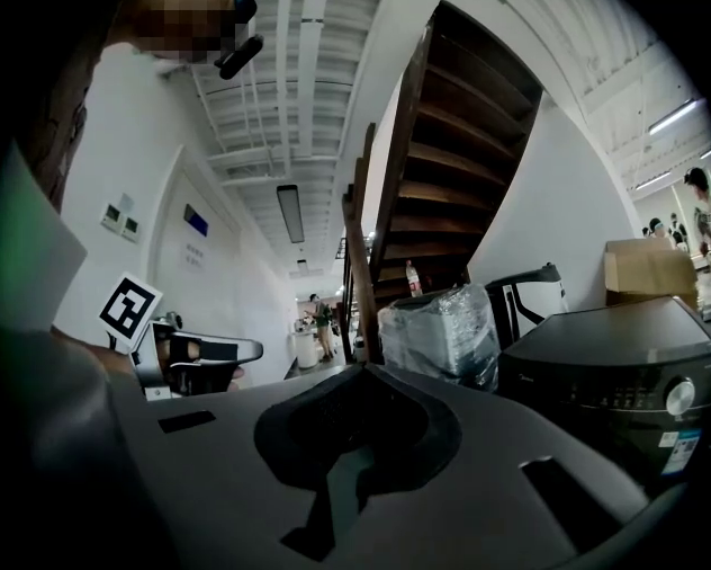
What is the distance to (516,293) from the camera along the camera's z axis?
0.920 metres

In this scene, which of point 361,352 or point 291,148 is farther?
point 361,352

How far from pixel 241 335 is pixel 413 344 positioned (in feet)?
5.484

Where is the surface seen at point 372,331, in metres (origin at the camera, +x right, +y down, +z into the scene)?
(0.163, 0.441, 1.566)

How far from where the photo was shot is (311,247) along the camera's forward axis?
12.152 feet

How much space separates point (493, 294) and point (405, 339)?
0.855 metres

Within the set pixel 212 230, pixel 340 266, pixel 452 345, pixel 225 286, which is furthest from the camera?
pixel 340 266

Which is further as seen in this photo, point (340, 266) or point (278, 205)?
point (340, 266)

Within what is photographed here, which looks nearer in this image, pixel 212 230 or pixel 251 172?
pixel 212 230

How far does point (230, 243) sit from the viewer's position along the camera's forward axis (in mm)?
1526

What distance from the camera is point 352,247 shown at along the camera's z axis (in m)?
1.720

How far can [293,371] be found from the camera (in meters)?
3.229

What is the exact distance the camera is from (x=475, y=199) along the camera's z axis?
1.266 meters

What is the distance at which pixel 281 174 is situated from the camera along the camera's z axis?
135.4 cm

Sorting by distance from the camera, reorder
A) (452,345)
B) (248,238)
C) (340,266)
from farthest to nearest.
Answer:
(340,266)
(248,238)
(452,345)

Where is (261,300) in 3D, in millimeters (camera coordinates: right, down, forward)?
(-1409, 228, 2383)

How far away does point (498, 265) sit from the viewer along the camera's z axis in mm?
1459

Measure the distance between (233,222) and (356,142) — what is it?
1390mm

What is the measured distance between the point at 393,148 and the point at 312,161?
3.384ft

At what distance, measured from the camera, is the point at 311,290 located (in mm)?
5171

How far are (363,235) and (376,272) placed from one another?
57.7 cm

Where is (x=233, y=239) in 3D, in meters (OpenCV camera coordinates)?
(-1.320, -0.487, 1.598)

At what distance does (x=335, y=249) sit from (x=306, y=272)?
1.066 metres
